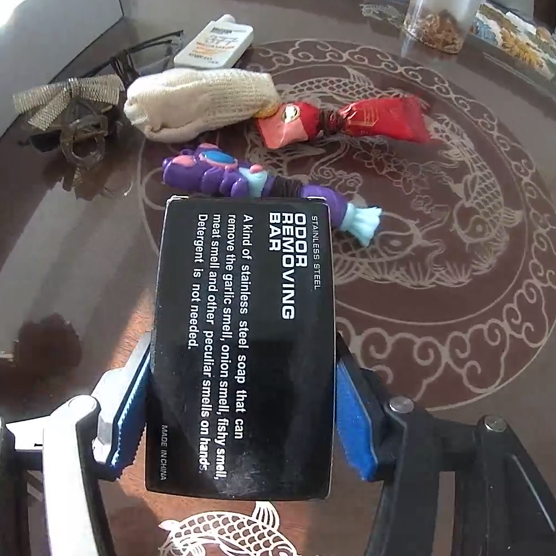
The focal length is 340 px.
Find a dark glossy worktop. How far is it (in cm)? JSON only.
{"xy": [506, 315], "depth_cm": 16.9}
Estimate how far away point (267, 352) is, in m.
0.094
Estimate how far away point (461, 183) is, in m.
0.212
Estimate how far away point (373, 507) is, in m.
0.130
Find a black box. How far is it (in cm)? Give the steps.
Position in the image: (244, 348)
Edge pixels: (151, 344), (333, 352)
Apparent size = sqrt((333 - 151)**2 + (352 - 344)**2) = 182 px
True size ~ 5.4 cm
Distance = focal length * true size / apparent size = 340 * 5.4 / 182 = 10.1 cm
